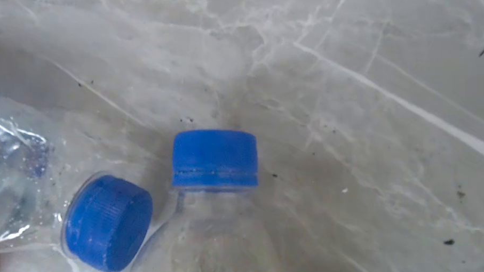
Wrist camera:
Measured across, the blue cap near (215,156) comes to 1.8 cm.
End to end, the blue cap near (215,156) spans about 2.9 cm.
